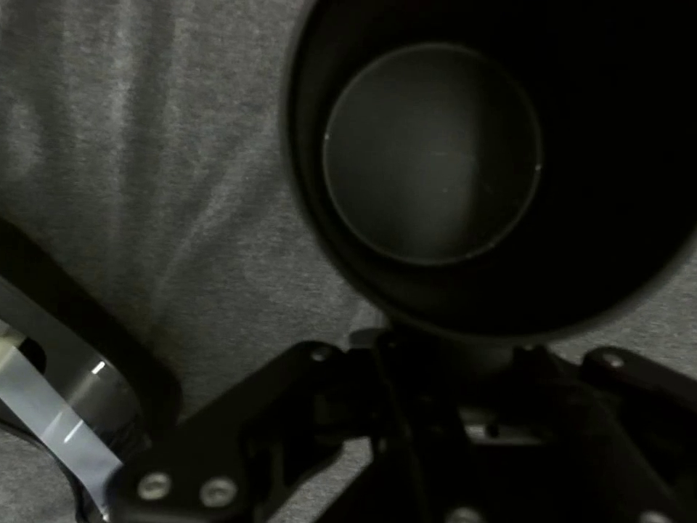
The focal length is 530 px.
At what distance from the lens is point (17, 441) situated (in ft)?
0.837

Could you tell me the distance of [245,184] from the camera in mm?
252

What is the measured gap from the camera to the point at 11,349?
203 mm

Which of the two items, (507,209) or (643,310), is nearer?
(507,209)

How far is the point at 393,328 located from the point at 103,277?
0.174 meters

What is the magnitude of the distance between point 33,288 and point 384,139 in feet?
0.498

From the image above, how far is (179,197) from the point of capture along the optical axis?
0.251 m

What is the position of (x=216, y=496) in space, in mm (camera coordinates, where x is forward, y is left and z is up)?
(84, 21, -37)

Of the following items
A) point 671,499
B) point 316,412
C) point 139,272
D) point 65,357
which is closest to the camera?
point 671,499

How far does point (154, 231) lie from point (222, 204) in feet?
0.115

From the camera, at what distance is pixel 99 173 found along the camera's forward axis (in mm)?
248

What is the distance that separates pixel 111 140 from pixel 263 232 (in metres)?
0.082

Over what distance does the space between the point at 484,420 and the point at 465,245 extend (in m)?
0.067

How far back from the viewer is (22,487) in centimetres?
26.0

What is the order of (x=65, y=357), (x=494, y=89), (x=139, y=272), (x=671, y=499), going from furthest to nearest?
(x=139, y=272) > (x=65, y=357) > (x=494, y=89) > (x=671, y=499)

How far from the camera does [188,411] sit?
258mm

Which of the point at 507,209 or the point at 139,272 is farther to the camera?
the point at 139,272

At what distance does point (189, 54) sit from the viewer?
0.245m

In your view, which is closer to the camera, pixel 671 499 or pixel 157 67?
pixel 671 499

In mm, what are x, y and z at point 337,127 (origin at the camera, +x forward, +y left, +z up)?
(173, 4, 44)

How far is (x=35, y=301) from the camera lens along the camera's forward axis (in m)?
0.204

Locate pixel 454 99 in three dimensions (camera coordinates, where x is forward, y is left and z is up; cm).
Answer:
(17.2, -3.4, 5.2)

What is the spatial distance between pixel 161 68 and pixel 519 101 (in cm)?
16.3
